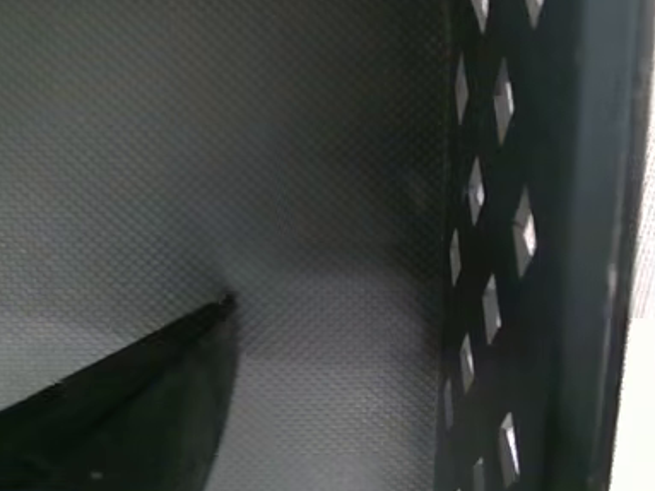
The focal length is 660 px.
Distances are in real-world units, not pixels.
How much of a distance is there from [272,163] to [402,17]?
0.100 ft

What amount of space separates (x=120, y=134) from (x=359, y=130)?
0.038 metres

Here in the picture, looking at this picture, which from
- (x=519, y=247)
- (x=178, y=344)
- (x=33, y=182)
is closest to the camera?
(x=519, y=247)

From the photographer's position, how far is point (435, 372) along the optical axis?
0.115 metres

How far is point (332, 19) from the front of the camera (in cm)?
10.0

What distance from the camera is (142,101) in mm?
106

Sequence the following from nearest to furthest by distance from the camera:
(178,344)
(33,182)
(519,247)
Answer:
1. (519,247)
2. (178,344)
3. (33,182)

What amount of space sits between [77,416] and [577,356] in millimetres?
49

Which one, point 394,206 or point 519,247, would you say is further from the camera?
point 394,206

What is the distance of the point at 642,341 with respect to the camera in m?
0.112

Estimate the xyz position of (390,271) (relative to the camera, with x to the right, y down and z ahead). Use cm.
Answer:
(1.1, 0.4, 11.1)

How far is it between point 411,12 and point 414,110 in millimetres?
15

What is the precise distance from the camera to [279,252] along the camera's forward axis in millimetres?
111

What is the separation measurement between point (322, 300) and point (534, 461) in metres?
0.056

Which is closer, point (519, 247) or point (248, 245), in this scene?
point (519, 247)

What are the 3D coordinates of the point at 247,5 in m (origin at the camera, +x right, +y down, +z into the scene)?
(-0.012, -0.036, 0.101)

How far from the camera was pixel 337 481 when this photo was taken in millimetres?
122

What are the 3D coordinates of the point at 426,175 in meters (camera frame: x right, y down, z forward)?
(0.016, -0.011, 0.106)

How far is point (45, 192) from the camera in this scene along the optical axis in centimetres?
11.1

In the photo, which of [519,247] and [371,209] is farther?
[371,209]

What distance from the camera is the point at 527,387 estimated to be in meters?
0.064

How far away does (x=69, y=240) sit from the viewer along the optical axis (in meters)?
0.113
